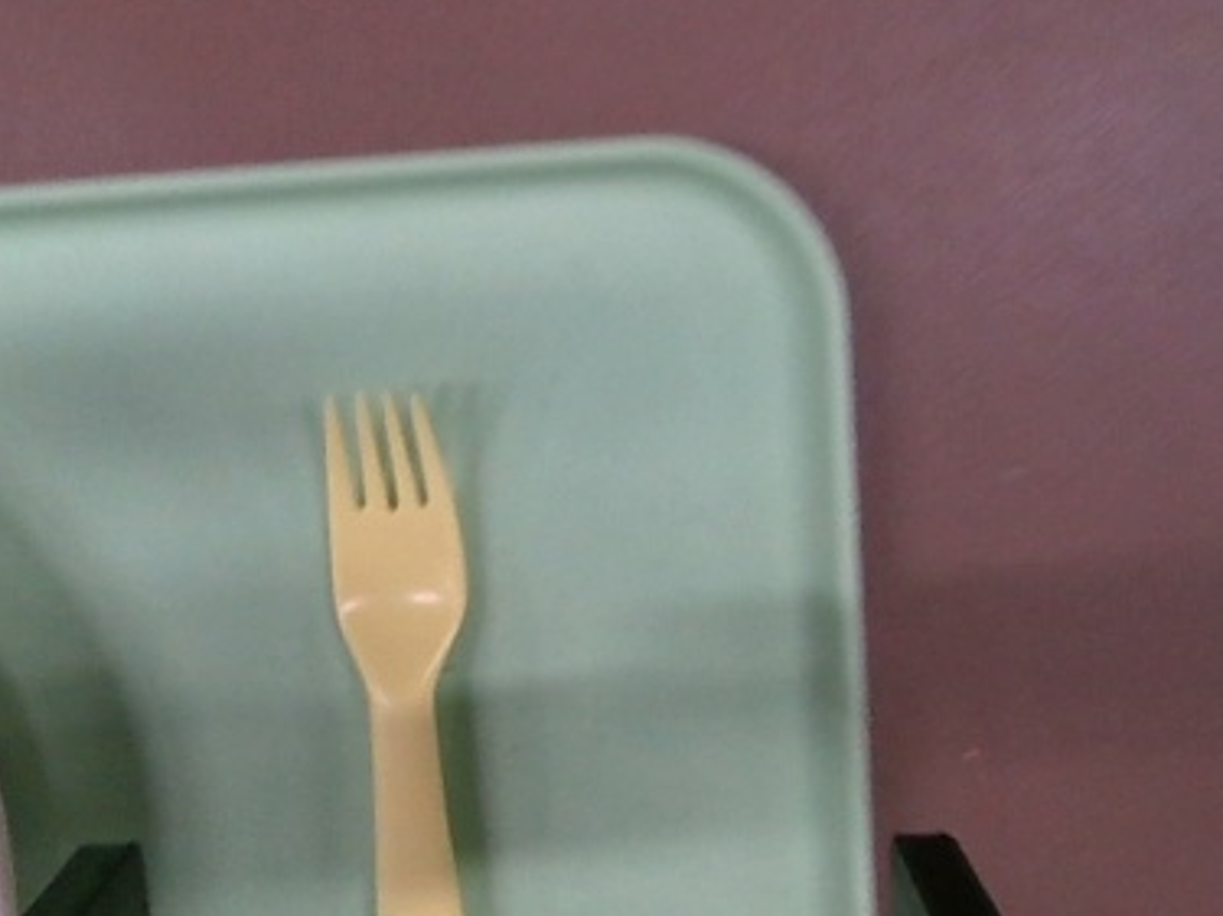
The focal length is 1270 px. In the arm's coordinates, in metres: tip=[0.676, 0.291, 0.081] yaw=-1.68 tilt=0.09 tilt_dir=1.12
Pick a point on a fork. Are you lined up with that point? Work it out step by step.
Fork: at (396, 555)
Spot straight below the gripper: (576, 678)
Gap right in the picture ≈ -0.033 m
Gap up in the picture ≈ 0.025 m
Picture right, in the arm's axes = (cos(yaw), sin(yaw)) = (cos(-1.68), sin(-1.68)) = (-0.109, -0.994)
Picture up, in the arm's axes = (-sin(yaw), cos(yaw)) = (0.994, -0.109)
Move = gap right × picture right + gap up × picture up = -0.033 × (-0.109, -0.994) + 0.025 × (0.994, -0.109) = (0.028, 0.030) m
New position = tip + move = (0.676, 0.291) + (0.028, 0.030) = (0.704, 0.321) m
Length of the move = √(0.028² + 0.030²) = 0.041 m
Lined up (within 0.02 m)? 0.041 ≥ 0.02, so no
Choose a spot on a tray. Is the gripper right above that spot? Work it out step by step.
Tray: at (44, 392)
Spot straight below the gripper: (576, 678)
Gap right in the picture ≈ -0.101 m
Gap up in the picture ≈ 0.055 m
Picture right, in the arm's axes = (cos(yaw), sin(yaw)) = (cos(-1.68), sin(-1.68)) = (-0.109, -0.994)
Picture up, in the arm's axes = (-sin(yaw), cos(yaw)) = (0.994, -0.109)
Move = gap right × picture right + gap up × picture up = -0.101 × (-0.109, -0.994) + 0.055 × (0.994, -0.109) = (0.066, 0.094) m
New position = tip + move = (0.676, 0.291) + (0.066, 0.094) = (0.742, 0.385) m
Length of the move = √(0.066² + 0.094²) = 0.115 m
Lined up (within 0.02 m)? 0.115 ≥ 0.02, so no
